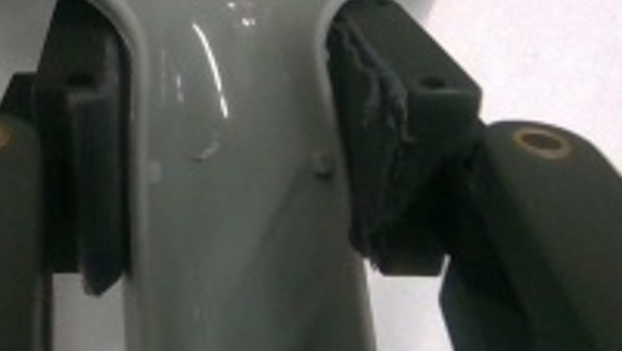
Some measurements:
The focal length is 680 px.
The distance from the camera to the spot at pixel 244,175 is 9 cm.
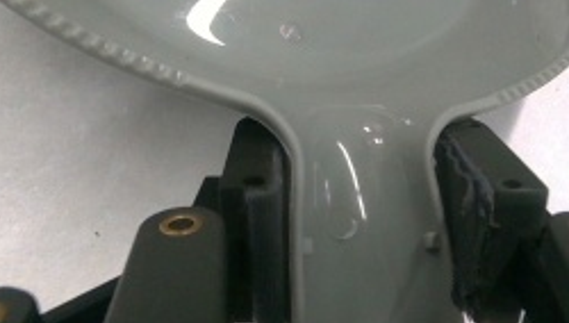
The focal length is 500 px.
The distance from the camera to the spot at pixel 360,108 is 10 cm.
